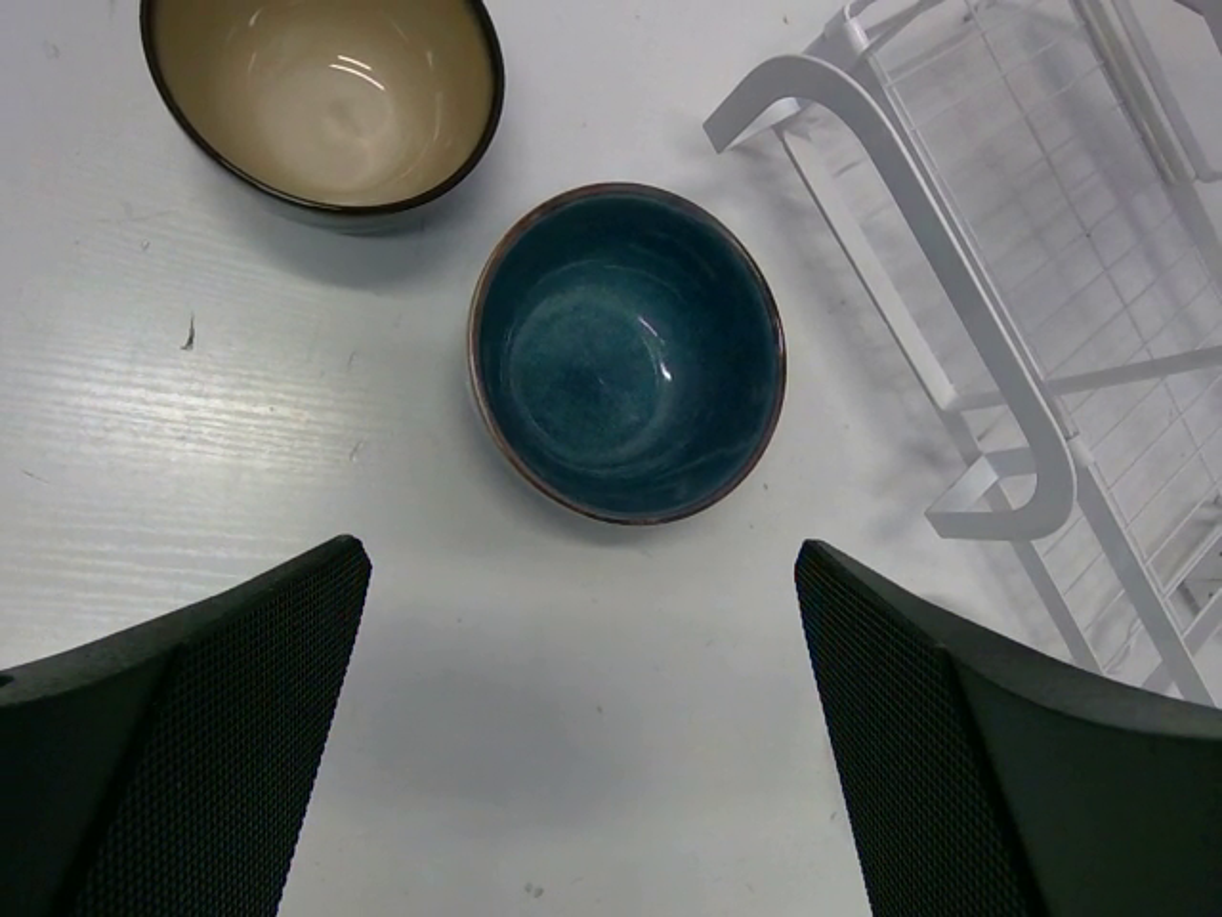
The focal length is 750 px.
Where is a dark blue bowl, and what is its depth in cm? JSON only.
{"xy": [627, 352], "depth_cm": 36.3}
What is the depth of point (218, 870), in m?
0.095
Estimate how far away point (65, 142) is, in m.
0.291
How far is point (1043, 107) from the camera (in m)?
0.498
